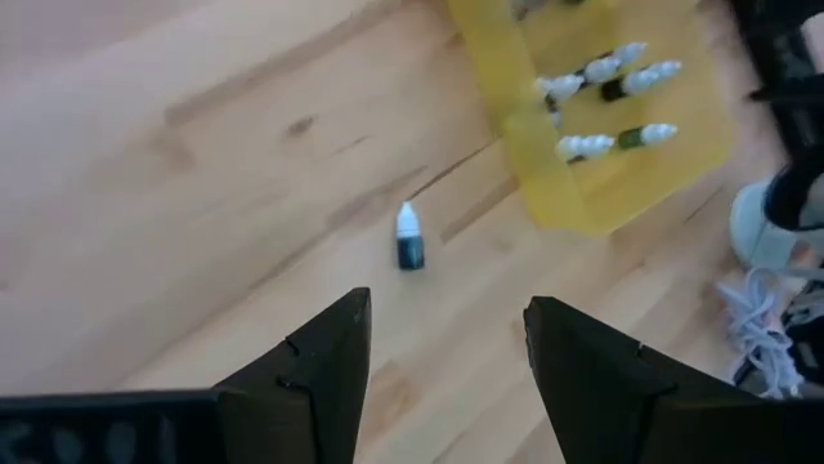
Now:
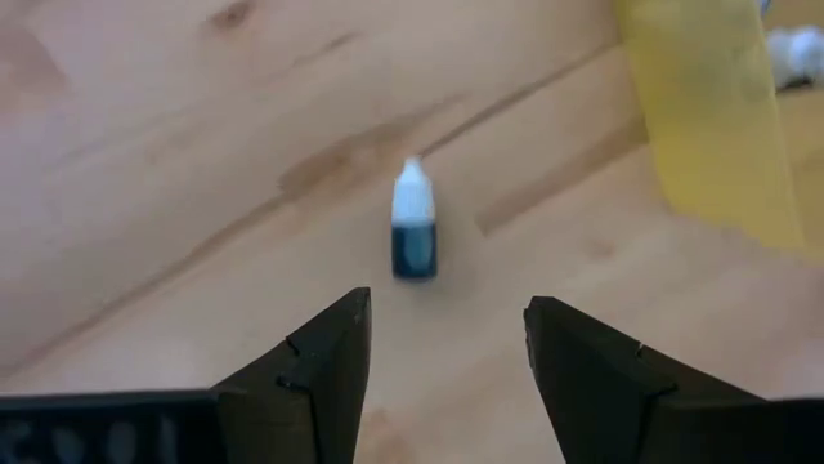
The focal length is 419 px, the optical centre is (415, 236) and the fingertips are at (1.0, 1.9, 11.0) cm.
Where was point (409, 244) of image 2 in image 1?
[410, 248]
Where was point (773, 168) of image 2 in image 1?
[570, 197]
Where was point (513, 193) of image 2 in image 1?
[457, 218]
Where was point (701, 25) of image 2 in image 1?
[535, 135]
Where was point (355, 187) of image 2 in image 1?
[372, 220]
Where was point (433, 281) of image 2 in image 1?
[419, 271]
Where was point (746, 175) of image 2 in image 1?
[563, 201]
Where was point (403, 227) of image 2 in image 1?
[406, 239]
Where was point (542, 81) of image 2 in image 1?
[466, 157]
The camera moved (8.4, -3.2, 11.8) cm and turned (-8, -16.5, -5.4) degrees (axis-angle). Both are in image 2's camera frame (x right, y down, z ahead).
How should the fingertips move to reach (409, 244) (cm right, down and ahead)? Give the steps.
Match in image 1: (410, 248)
Lens distortion: small
Without the rotation = (410, 248) rotated by (8, 16.5, 5.4) degrees = (536, 194)
Parallax in x = 536 − 409 = 127 px
Pixels from centre = 536 − 415 = 121 px
Depth = (focal length × move right − pixels from centre × move ahead) ÷ parallax = (419 × 8.4 − 121 × 11.8) ÷ 127 = (3519.6 − 1427.8) ÷ 127 = 2091.8 ÷ 127 = 16.5 cm
Right of the camera = (x − centre x) × depth ÷ focal length = (409 − 415) × 16.5 ÷ 419 = -0.2 cm
Down from the camera = (y − centre y) × depth ÷ focal length = (244 − 236) × 16.5 ÷ 419 = 0.3 cm
Offset = (right, down, depth) − fingertips = (-0.2, 0.3, 16.5) − (1.0, 1.9, 11.0) = (-1.2, -1.6, 5.5) cm
Between the fingers? no
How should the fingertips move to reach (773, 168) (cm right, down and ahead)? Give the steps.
Match in image 1: (570, 197)
Lens distortion: small, but the parallax is too slight for a reliable depth
Depth by eye ≈ 12.5 cm
Right of the camera = (x − centre x) × depth ÷ focal length = (773 − 415) × 12.5 ÷ 419 = 10.7 cm
Down from the camera = (y − centre y) × depth ÷ focal length = (168 − 236) × 12.5 ÷ 419 = -2.0 cm
Offset = (right, down, depth) − fingertips = (10.7, -2.0, 12.5) − (1.0, 1.9, 11.0) = (9.7, -3.9, 1.5) cm
Between the fingers? no
